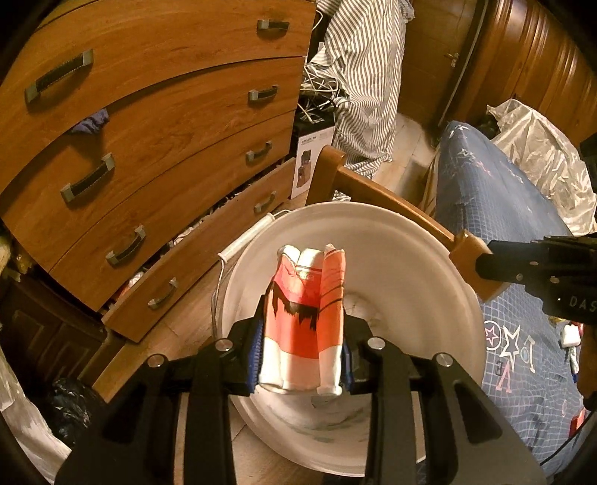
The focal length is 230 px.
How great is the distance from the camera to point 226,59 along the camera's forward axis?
294 millimetres

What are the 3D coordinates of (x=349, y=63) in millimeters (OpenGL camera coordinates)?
(206, 789, -731)

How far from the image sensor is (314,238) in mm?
229

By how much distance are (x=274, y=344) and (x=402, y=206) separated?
9.30 inches

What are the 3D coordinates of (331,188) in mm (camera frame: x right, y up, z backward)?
(40, 78, -291)

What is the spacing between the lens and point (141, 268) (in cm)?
43.8

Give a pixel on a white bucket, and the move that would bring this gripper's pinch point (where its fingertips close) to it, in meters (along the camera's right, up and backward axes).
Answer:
[418, 269], offset (0.129, 0.011, -0.098)

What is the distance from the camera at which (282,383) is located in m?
0.074

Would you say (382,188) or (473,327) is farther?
(382,188)

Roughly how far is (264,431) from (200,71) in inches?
18.41

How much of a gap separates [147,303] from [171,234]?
0.635ft

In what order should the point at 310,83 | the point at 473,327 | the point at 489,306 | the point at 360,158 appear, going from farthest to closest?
1. the point at 360,158
2. the point at 310,83
3. the point at 489,306
4. the point at 473,327

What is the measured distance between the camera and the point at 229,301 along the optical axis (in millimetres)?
140

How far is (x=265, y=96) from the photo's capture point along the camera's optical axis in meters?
0.439

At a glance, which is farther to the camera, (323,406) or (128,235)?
(128,235)

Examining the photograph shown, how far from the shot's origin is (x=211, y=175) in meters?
0.484

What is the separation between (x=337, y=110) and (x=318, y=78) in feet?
0.505

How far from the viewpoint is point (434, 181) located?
71.7 cm

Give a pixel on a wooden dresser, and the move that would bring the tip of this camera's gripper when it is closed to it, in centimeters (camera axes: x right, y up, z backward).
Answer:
(149,131), offset (-24.5, 22.4, -14.4)
